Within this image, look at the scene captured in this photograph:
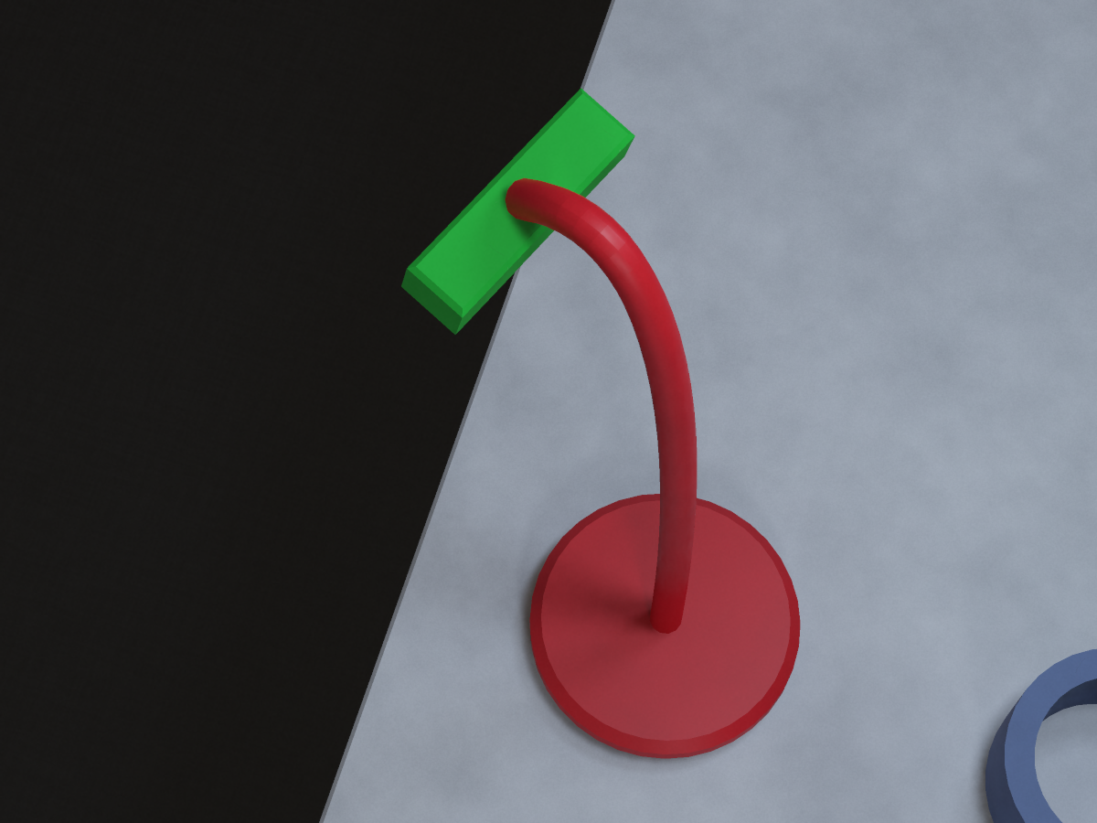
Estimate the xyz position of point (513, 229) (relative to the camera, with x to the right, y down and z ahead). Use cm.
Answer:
(-1.2, -6.1, 86.6)

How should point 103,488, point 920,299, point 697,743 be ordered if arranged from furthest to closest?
point 103,488, point 920,299, point 697,743

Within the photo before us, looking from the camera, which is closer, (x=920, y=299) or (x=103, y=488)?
(x=920, y=299)

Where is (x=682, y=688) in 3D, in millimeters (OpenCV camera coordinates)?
(59, 122, 1133)

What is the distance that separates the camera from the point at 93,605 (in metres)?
2.059

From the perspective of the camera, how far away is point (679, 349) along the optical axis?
88.0cm

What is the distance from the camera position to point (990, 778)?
1126 millimetres

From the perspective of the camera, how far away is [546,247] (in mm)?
1228

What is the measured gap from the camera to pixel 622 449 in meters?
1.192

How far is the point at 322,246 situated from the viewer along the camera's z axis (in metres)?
2.174

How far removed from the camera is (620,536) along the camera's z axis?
115.8cm

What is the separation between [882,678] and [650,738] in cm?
11.2

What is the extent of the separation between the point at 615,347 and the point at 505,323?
0.053m

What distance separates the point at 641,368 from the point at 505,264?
13.76 inches

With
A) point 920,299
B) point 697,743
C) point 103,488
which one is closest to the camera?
point 697,743

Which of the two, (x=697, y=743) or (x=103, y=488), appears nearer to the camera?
(x=697, y=743)

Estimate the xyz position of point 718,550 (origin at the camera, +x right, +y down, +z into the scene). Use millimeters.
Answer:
(77, 63, 1156)

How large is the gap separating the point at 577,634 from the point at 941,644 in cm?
16.6

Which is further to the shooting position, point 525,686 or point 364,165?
point 364,165

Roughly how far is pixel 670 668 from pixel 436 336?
103.5cm

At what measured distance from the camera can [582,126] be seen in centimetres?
87.9

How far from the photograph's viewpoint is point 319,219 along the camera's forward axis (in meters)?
2.183

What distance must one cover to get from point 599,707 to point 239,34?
1.241 m
